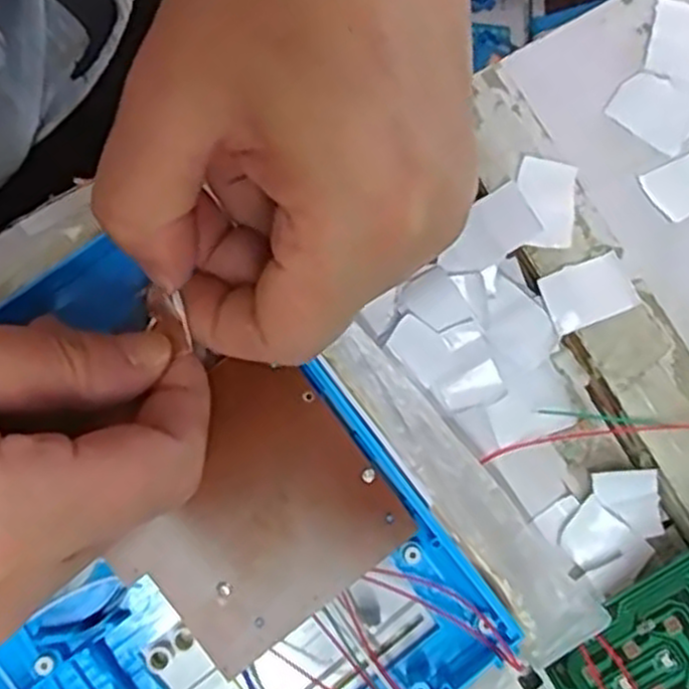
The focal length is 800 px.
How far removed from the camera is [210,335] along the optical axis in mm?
205

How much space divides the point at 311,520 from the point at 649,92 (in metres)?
0.185

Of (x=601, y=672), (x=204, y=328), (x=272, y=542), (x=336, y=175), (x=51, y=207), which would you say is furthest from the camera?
(x=51, y=207)

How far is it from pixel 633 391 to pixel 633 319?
24 millimetres

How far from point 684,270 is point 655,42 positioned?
0.268ft

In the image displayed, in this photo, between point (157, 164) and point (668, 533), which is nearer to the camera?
point (157, 164)

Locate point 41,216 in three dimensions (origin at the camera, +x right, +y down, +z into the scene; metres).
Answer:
(-0.103, -0.043, 0.276)

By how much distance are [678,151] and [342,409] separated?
0.152 m

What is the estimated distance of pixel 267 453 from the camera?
232 millimetres

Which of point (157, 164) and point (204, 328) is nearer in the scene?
point (157, 164)

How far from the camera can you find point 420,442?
0.794 feet

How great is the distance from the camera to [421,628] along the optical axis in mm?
234

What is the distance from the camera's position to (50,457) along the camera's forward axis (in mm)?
165

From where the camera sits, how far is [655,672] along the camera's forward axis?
0.244 m

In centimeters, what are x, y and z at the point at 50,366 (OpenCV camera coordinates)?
(-6.7, 0.5, 18.6)

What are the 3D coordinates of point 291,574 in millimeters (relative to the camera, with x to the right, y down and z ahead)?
(-15, 65, 227)

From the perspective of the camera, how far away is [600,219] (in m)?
0.270

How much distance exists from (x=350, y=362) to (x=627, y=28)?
15.9cm

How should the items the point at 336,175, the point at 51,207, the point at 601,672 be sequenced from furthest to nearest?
the point at 51,207 > the point at 601,672 > the point at 336,175

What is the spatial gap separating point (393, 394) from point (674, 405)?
97mm

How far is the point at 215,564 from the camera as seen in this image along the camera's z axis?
0.227 meters

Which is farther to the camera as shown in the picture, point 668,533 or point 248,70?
point 668,533

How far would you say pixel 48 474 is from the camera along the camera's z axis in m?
0.161
